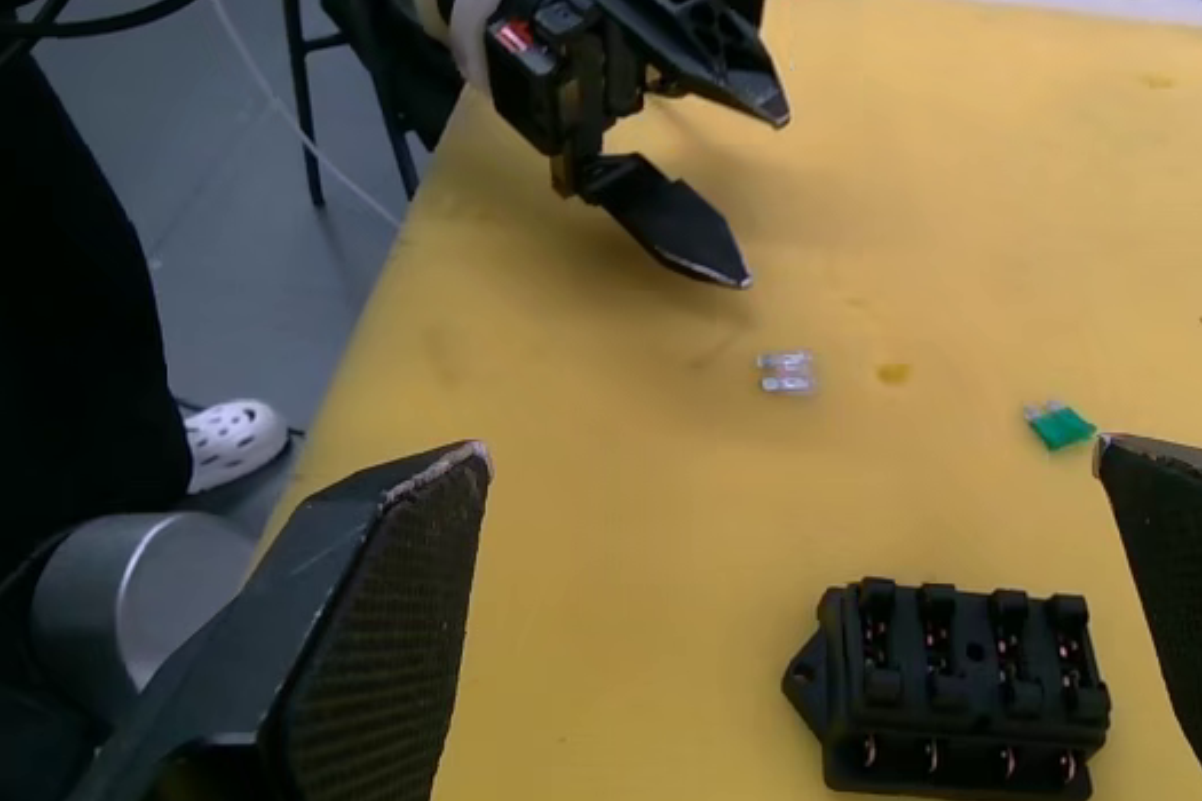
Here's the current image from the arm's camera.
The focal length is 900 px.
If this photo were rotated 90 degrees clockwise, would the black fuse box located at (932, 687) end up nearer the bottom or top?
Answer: bottom
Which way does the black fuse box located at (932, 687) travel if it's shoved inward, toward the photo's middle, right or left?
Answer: left
